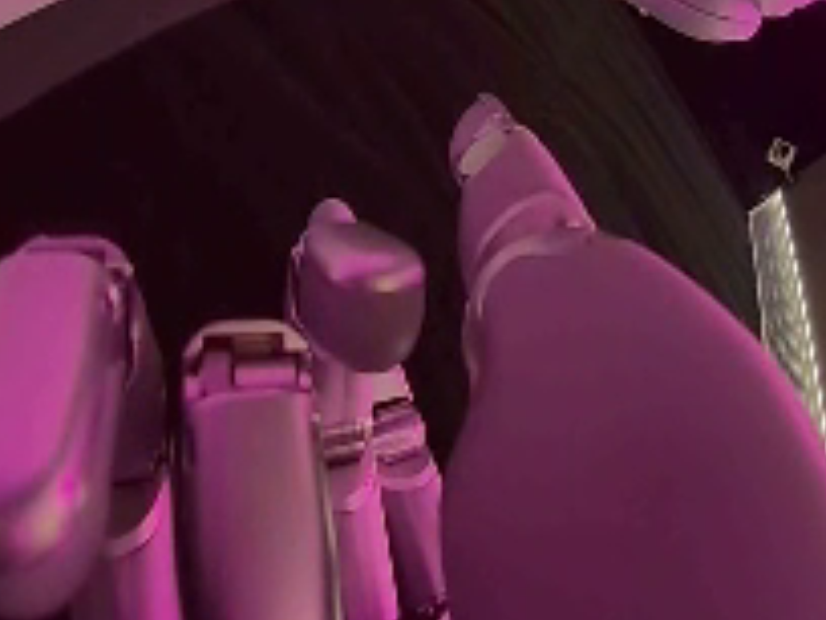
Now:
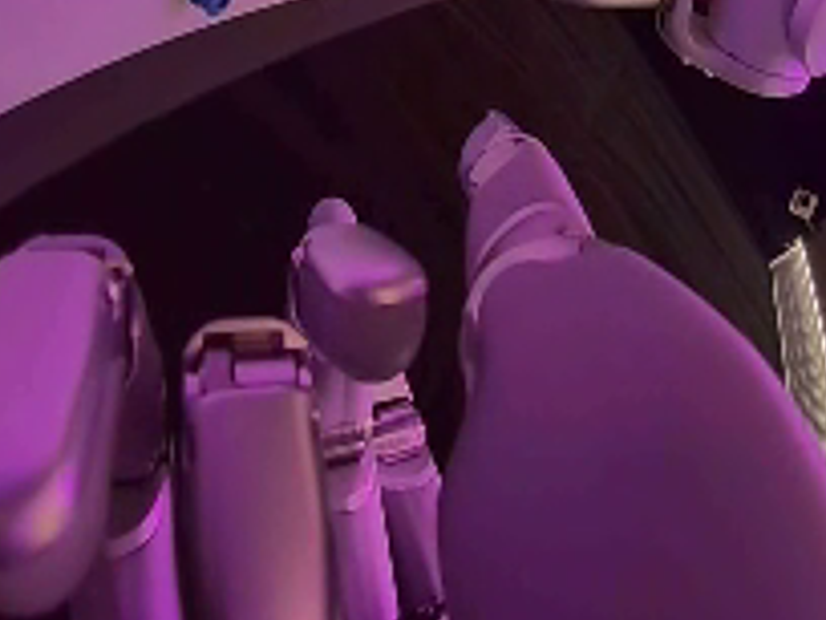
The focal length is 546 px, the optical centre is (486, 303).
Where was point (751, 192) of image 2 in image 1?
[728, 140]
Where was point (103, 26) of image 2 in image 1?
out of view
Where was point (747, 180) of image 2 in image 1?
[725, 128]
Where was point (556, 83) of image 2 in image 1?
[531, 27]
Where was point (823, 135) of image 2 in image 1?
[798, 85]
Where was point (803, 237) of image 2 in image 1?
[781, 187]
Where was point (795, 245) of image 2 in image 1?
[773, 195]
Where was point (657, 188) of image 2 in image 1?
[634, 134]
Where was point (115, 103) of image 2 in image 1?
[67, 41]
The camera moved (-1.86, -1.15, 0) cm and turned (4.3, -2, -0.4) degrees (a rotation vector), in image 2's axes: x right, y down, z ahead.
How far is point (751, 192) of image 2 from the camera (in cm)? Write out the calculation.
Match in image 1: (728, 140)
Lens distortion: too large to triangulate
Depth ≈ 263.1 cm
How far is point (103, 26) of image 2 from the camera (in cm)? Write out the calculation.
Match in image 1: out of view, so can't triangulate
Depth ≈ 20.1 cm
